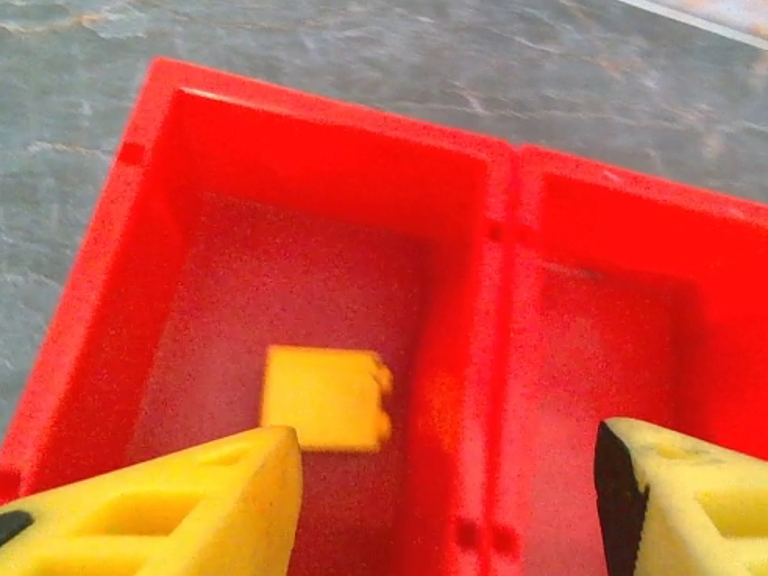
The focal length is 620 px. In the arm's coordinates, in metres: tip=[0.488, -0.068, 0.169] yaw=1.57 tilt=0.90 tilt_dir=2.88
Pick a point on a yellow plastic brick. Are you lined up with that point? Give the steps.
Yellow plastic brick: pixel (322, 392)
Going straight down, the gripper lands at: (330, 476)
Offset right in the picture ≈ -0.008 m
Offset up in the picture ≈ 0.026 m
Picture right, in the arm's axes = (cos(yaw), sin(yaw)) = (cos(1.57), sin(1.57)) = (0.001, 1.000)
Picture up, in the arm's axes = (-sin(yaw), cos(yaw)) = (-1.000, 0.001)
Move = offset right * picture right + offset up * picture up = -0.008 * (0.001, 1.000) + 0.026 * (-1.000, 0.001) = (-0.026, -0.008) m
Target = tip + move = (0.488, -0.068) + (-0.026, -0.008) = (0.462, -0.076) m
Distance to move = sqrt((-0.026)^2 + (-0.008)^2) = 0.027 m
Lined up (within 0.02 m)? 0.027 >= 0.02, so no
